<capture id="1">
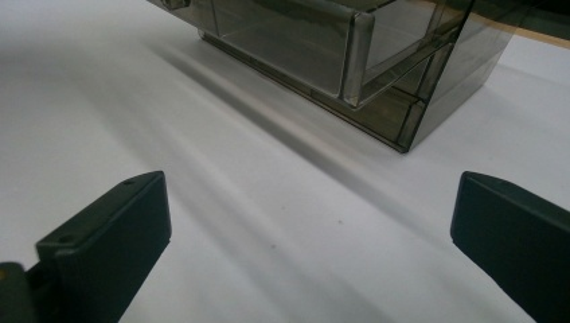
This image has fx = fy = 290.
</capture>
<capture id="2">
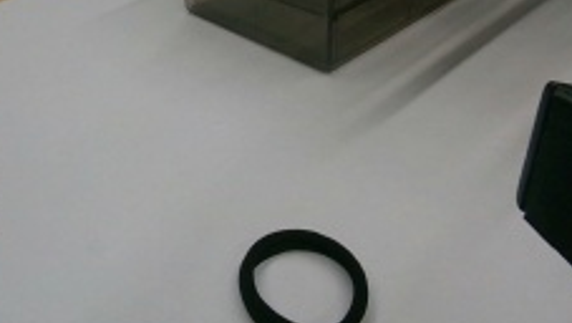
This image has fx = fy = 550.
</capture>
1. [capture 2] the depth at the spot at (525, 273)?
0.212 metres.
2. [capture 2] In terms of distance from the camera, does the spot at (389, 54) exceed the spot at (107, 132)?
Yes.
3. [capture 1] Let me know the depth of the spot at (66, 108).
0.207 metres.
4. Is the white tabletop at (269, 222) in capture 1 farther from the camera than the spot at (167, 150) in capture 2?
No.
